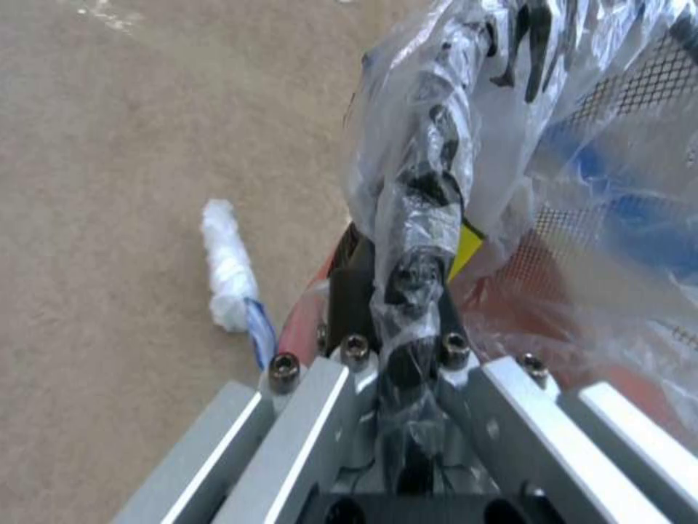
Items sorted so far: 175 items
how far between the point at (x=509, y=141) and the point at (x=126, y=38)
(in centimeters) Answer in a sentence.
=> My estimate is 63.8 cm.
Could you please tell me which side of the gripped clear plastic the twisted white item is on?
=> The twisted white item is to the left of the clear plastic.
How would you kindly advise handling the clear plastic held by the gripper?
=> Keep a steady grip and lift it slowly so the thin plastic doesn't snag or tear.
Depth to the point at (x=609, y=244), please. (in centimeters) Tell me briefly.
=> Estimated at 17.5 cm.
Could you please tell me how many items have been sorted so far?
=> 175 items
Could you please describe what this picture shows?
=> A metal gripper is holding clear plastic with black markings above a mesh container with items inside, while a twisted white bundle with a blue end lies on a beige surface to the left.
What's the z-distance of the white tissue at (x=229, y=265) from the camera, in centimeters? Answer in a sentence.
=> Its depth is about 44.6 cm.
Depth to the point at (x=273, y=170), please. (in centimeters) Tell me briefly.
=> 58.2 cm.
